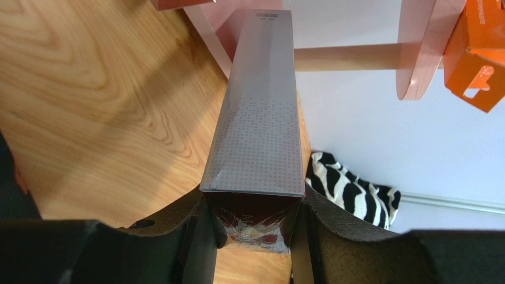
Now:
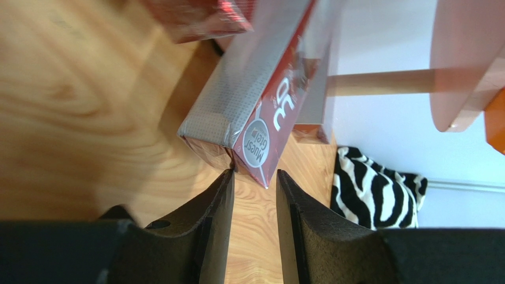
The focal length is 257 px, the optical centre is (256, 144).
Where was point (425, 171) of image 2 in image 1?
[399, 185]
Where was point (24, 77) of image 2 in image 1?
out of view
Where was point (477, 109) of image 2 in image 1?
[437, 53]
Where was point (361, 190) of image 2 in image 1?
[332, 196]
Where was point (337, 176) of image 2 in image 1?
[308, 180]
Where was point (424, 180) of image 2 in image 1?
[398, 193]
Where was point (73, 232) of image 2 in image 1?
on the gripper
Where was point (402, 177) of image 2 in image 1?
[376, 189]
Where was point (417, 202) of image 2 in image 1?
[390, 216]
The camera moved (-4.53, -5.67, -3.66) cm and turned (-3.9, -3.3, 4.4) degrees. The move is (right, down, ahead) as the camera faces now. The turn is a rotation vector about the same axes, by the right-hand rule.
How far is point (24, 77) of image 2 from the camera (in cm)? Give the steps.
Match in image 1: out of view, so can't triangulate
Depth by eye ≈ 9.3 cm
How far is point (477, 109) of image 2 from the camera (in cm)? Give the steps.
Match in image 1: (437, 53)
Lens distortion: small
Without the rotation = (437, 53) rotated by (3.9, 3.3, -4.4) degrees = (457, 13)
Disparity in y = 13 − 109 = -96 px
Pixels from centre = 13 − 144 = -131 px
Depth = (focal length × move down − pixels from centre × move ahead) ÷ disparity = (257 × (-5.67) − (-131) × (-3.66)) ÷ (-96) = (-1457.19 − 479.46) ÷ (-96) = -1936.65 ÷ (-96) = 20.2 cm
